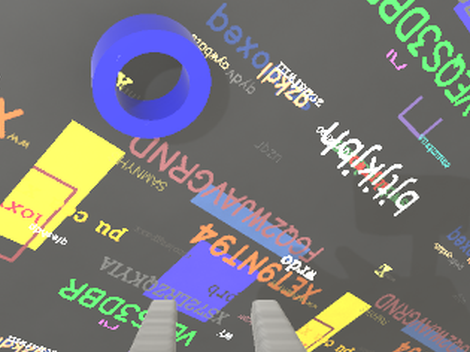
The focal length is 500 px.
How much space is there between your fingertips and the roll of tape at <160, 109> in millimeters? approx 120 millimetres
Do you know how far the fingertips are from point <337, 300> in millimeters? Something like 256 millimetres.
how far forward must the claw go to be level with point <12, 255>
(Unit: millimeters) Point <12, 255>: 117 millimetres.
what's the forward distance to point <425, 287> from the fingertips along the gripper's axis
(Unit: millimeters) 169 millimetres from the fingertips.
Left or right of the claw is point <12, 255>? Point <12, 255>? left.
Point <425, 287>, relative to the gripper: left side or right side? The answer is right.
